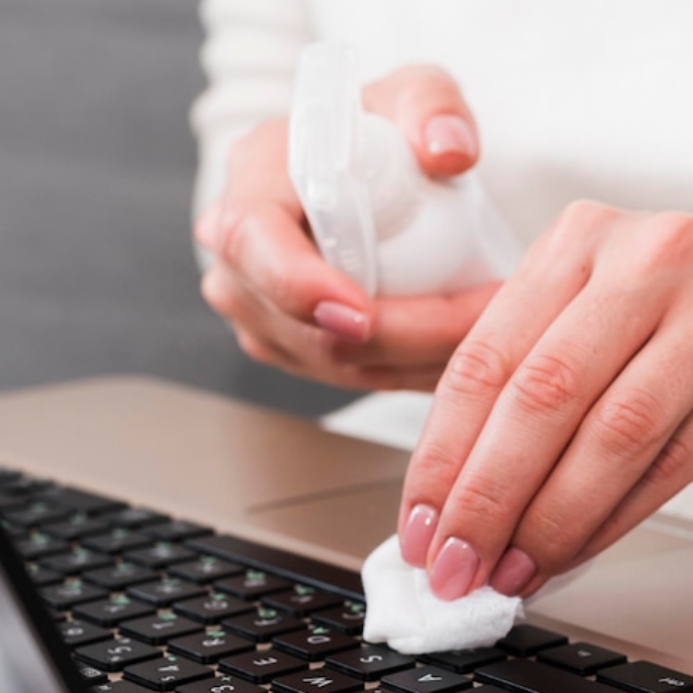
So how far away from us is the white cleaning wipe in this picture?

21.1 in

Taking depth into account, what's the distance between the keyboard key at pixel (560,689) and the black key at pixel (281,563)?

4.9 in

Depth reading at the keyboard key at pixel (560,689)?

20.2 in

At what distance from the camera does the black key at pixel (281,563) appear?

24.1 in

